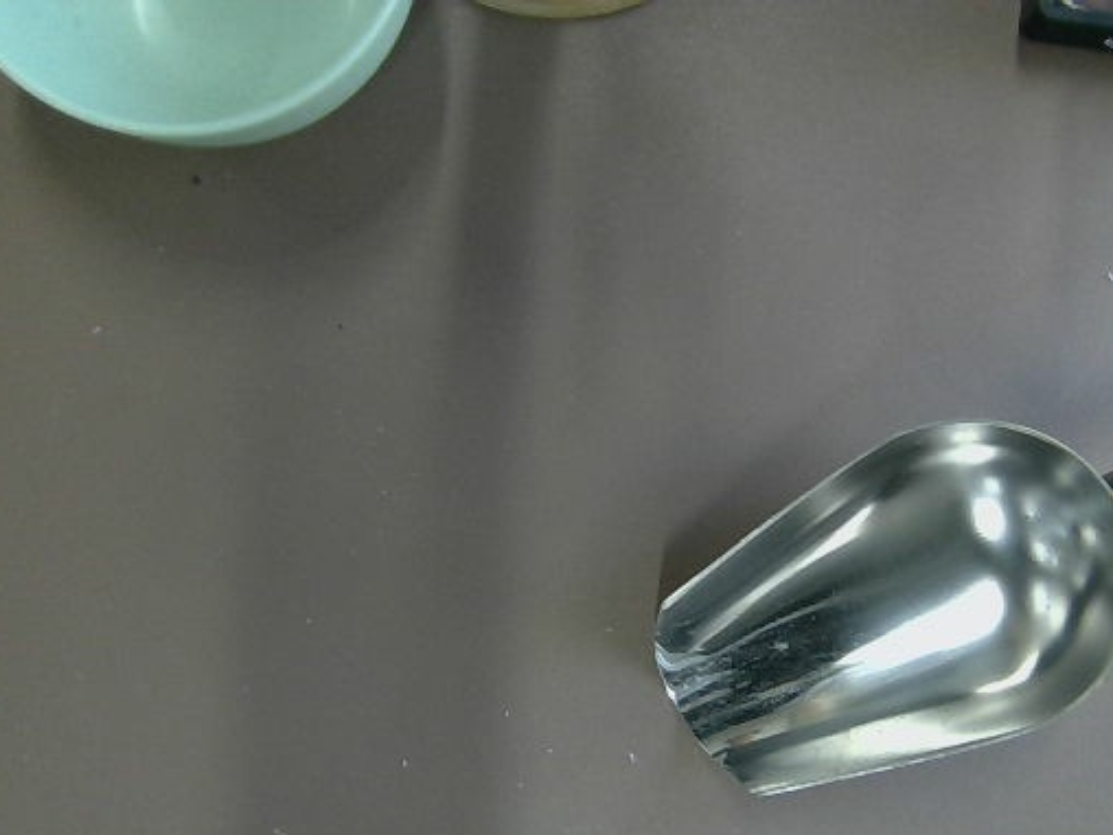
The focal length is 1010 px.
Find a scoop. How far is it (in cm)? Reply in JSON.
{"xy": [895, 605], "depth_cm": 31.2}
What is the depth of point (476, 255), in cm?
32.9
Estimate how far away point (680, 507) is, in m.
0.335
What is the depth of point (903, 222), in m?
0.333
